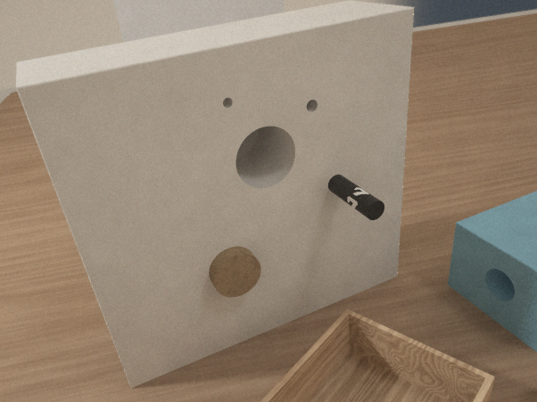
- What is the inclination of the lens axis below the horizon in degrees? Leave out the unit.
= 30
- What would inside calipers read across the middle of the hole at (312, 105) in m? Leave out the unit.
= 0.007
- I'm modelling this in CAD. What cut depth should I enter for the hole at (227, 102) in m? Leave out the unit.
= 0.006
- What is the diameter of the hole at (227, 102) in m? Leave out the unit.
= 0.005
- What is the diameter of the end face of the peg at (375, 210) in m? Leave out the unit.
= 0.011
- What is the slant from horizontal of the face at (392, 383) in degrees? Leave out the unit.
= 0
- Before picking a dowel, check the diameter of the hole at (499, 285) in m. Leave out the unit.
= 0.020
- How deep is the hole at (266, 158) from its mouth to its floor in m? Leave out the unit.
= 0.047
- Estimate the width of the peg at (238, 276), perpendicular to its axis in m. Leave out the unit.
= 0.028
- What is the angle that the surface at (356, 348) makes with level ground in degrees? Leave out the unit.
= 90
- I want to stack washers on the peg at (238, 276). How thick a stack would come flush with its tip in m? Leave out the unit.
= 0.009
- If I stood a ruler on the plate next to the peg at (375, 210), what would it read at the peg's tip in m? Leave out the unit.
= 0.037
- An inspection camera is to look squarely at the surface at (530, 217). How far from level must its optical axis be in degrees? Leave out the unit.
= 90
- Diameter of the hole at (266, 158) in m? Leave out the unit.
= 0.034
